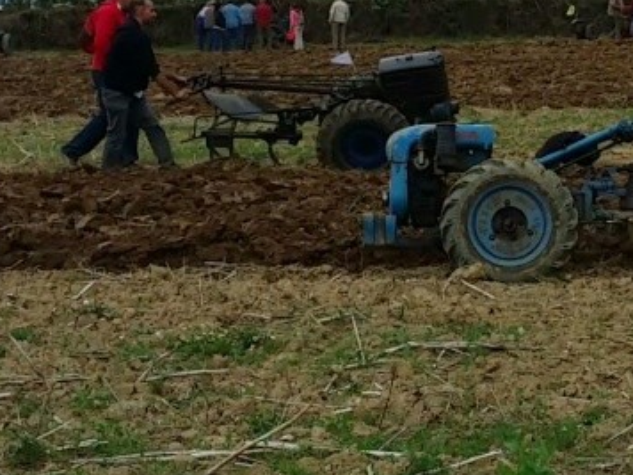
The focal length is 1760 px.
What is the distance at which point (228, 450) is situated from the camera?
21.2 ft

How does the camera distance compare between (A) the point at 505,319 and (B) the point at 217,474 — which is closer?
(B) the point at 217,474

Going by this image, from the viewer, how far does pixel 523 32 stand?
4768cm

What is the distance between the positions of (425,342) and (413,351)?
11 centimetres

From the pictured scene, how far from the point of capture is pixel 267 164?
1504 cm

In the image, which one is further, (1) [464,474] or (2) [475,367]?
(2) [475,367]

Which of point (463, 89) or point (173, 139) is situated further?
point (463, 89)

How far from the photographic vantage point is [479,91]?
2289cm

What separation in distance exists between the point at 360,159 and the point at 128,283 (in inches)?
188

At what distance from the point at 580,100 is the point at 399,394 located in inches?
577

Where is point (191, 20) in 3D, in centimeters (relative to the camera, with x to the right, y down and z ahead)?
(-336, -588, 4829)

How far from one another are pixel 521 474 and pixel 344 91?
903 centimetres

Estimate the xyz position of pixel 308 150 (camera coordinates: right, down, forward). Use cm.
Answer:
(-7, -79, 1613)

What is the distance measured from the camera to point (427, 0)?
158ft

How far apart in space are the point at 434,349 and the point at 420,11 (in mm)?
41095

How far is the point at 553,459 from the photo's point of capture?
238 inches

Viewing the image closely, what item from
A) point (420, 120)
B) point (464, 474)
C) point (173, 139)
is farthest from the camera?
point (173, 139)

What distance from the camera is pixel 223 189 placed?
42.5 feet

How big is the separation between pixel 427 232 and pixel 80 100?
14607mm

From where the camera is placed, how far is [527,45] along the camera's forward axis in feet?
121

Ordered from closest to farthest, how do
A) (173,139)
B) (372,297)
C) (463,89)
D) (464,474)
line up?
(464,474), (372,297), (173,139), (463,89)

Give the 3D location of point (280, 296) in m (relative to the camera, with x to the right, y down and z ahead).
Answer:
(-0.18, 0.30, 9.02)

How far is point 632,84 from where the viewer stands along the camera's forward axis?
2289 cm
